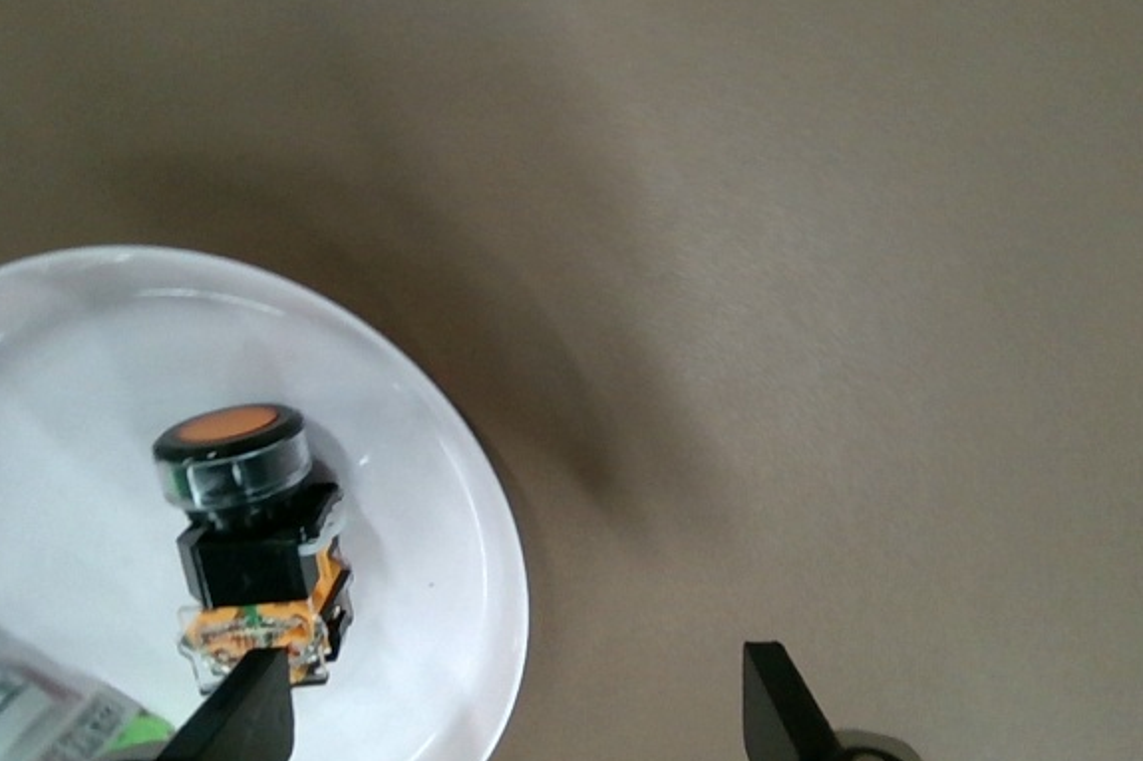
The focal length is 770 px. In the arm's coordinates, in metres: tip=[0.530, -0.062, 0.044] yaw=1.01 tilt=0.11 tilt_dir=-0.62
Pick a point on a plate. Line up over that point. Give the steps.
Plate: at (434, 553)
Where the gripper would land: (524, 581)
Offset right in the picture ≈ -0.027 m
Offset up in the picture ≈ 0.001 m
Picture right, in the arm's axes = (cos(yaw), sin(yaw)) = (cos(1.01), sin(1.01)) = (0.532, 0.847)
Picture up, in the arm's axes = (-sin(yaw), cos(yaw)) = (-0.847, 0.532)
Move = offset right · picture right + offset up · picture up = -0.027 · (0.532, 0.847) + 0.001 · (-0.847, 0.532) = (-0.015, -0.022) m
Goal = tip + move = (0.530, -0.062) + (-0.015, -0.022) = (0.515, -0.084) m
Distance to move = √((-0.015)² + (-0.022)²) = 0.027 m
Lined up already (within 0.02 m)? 0.027 ≥ 0.02, so no
